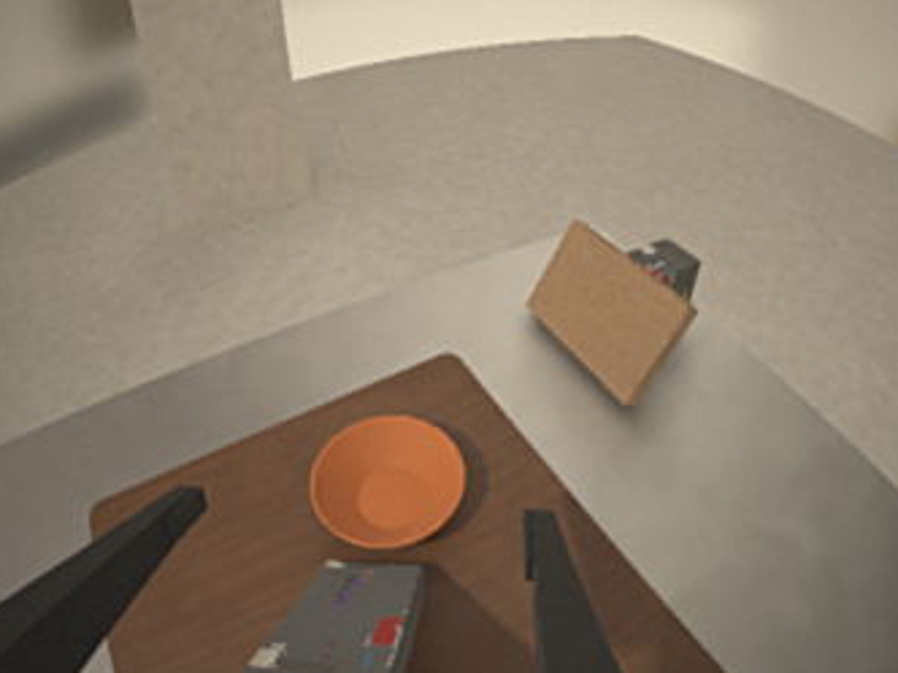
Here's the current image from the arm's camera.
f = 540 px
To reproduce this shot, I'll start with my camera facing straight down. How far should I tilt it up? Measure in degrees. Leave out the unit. 47
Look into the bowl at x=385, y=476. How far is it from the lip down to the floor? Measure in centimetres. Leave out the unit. 2.5
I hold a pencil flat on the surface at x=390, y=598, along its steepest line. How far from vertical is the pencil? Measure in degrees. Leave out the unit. 45
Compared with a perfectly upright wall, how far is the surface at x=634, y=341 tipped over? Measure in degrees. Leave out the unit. 31
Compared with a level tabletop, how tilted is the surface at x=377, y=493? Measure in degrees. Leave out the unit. 1
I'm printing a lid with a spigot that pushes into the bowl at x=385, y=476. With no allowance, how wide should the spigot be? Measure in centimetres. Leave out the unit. 9.3
